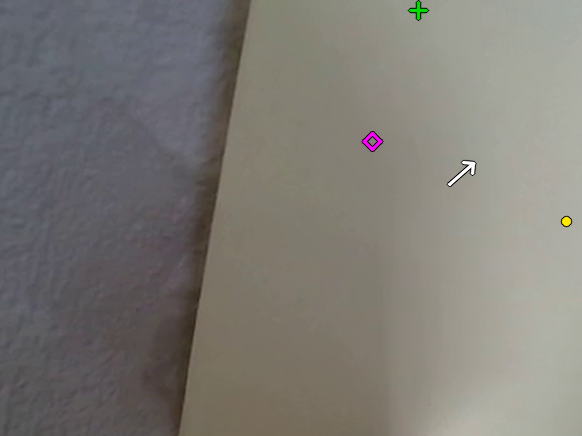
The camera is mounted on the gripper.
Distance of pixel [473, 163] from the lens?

Approximately 8.6 centimeters

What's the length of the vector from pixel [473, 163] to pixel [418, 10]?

Approximately 2.3 centimeters

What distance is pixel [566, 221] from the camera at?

Approximately 10.2 centimeters

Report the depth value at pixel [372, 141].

Approximately 7.6 centimeters

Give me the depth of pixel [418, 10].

Approximately 7.4 centimeters

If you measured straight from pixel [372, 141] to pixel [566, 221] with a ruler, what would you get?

Approximately 4.5 centimeters

